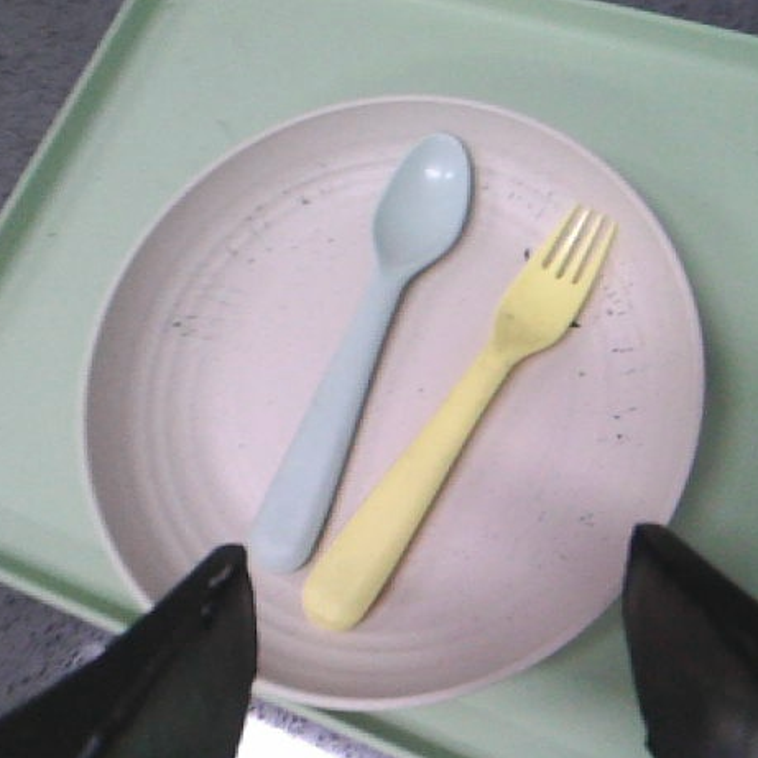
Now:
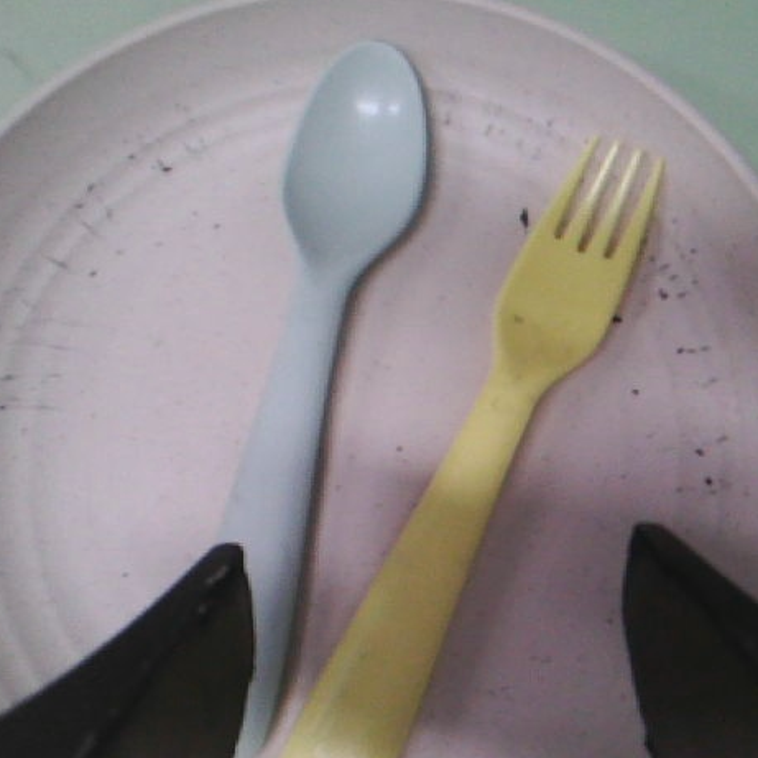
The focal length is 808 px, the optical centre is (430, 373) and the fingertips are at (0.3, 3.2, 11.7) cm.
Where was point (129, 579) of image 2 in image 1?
[241, 449]
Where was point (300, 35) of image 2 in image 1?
[398, 126]
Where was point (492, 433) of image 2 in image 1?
[478, 382]
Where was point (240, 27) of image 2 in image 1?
[363, 118]
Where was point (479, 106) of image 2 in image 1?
[507, 179]
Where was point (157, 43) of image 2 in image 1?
[312, 124]
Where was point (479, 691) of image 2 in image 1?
[447, 550]
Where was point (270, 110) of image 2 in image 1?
[375, 171]
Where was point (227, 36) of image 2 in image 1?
[355, 124]
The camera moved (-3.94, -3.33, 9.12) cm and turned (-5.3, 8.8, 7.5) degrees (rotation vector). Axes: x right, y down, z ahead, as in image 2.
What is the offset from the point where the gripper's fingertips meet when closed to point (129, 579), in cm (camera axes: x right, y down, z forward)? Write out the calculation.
Same point in image 1: (241, 449)
Lens distortion: small
With the camera's turn undone = (241, 449) rotated by (5.3, -8.8, -7.5) degrees = (113, 409)
Parallax in y = 409 - 579 = -170 px
Pixels from centre = 409 - 373 = 36 px
Depth = (focal length × move down - pixels from centre × move ahead) / parallax = (808 × (-3.33) - 36 × 9.12) / (-170) = (-2690.64 - 328.32) / (-170) = -3018.96 / (-170) = 17.8 cm
Right of the camera = (x - centre x) × depth / focal length = (129 - 430) × 17.8 / 808 = -6.6 cm
Down from the camera = (y - centre y) × depth / focal length = (579 - 373) × 17.8 / 808 = 4.5 cm
Offset = (right, down, depth) - fingertips = (-6.6, 4.5, 17.8) - (0.3, 3.2, 11.7) = (-6.9, 1.3, 6.1) cm
Would the fingertips close on that exact spot? no
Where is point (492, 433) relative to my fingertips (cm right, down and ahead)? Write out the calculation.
Same point in image 1: (478, 382)
Lens distortion: small
With the camera's turn undone = (478, 382) rotated by (5.3, -8.8, -7.5) degrees = (350, 309)
Parallax in x = 350 - 492 = -142 px
Pixels from centre = 350 - 430 = -80 px
Depth = (focal length × move right - pixels from centre × move ahead) / parallax = (808 × (-3.94) - (-80) × 9.12) / (-142) = (-3183.52 - (-729.6)) / (-142) = -2453.92 / (-142) = 17.3 cm
Right of the camera = (x - centre x) × depth / focal length = (492 - 430) × 17.3 / 808 = 1.3 cm
Down from the camera = (y - centre y) × depth / focal length = (433 - 373) × 17.3 / 808 = 1.3 cm
Offset = (right, down, depth) - fingertips = (1.3, 1.3, 17.3) - (0.3, 3.2, 11.7) = (1.0, -1.9, 5.6) cm
Would the fingertips close on that exact spot? no
